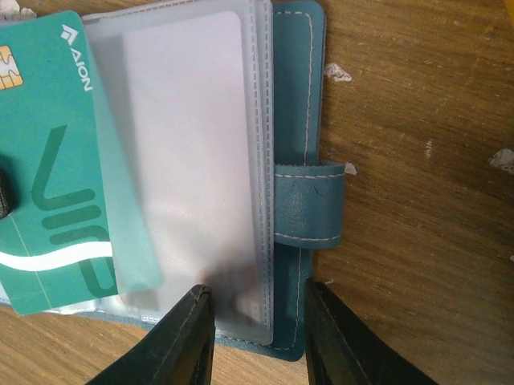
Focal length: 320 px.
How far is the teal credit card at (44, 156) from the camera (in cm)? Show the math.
True size: about 8.8 cm
Edge pixels: (31, 21), (60, 306)
Size in pixels = sqrt((60 - 31)^2 + (306 - 21)^2) = 286 px
Distance = focal length * true size / size in pixels = 320 * 8.8 / 286 = 9.8 cm
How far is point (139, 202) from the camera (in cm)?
9.7
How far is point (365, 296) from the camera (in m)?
0.09
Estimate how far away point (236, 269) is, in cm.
9.5
